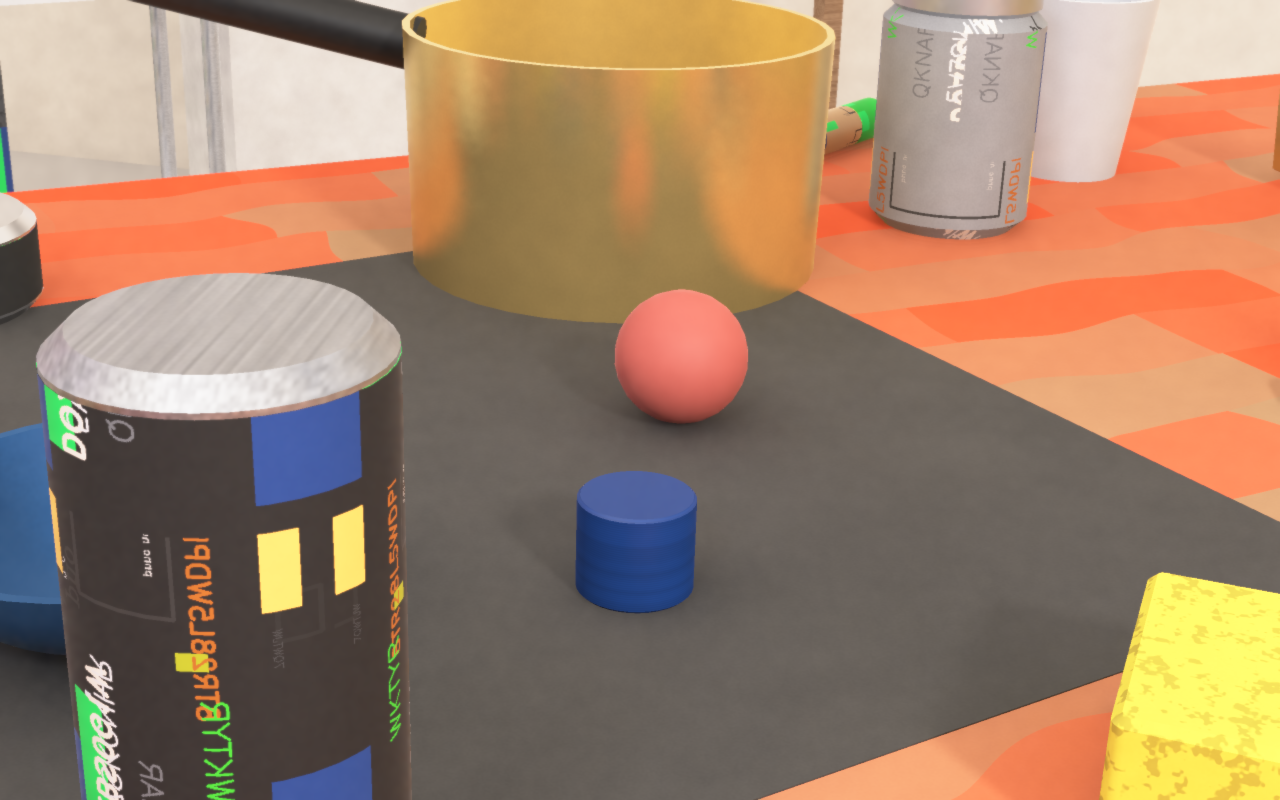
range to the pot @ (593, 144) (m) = 0.643
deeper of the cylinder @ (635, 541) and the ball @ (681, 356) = ball
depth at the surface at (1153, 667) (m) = 0.375
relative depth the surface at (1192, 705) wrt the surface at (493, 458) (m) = -0.191
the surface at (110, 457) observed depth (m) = 0.250
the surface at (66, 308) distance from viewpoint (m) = 0.668
